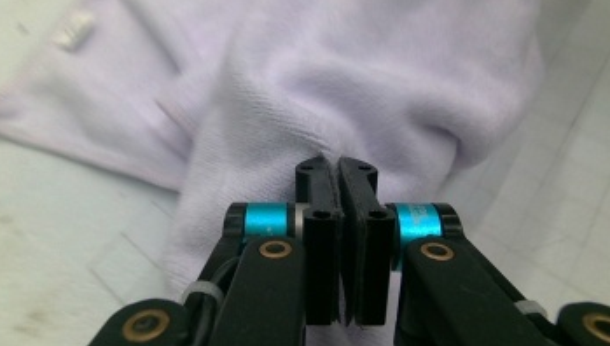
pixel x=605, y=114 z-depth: 7.8in
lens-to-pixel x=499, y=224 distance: 6.7in
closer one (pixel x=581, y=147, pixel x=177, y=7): pixel x=581, y=147
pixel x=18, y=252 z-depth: 6.7in
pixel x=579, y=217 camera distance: 6.7in
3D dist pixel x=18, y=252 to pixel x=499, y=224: 8.6in
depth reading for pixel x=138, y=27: 9.5in
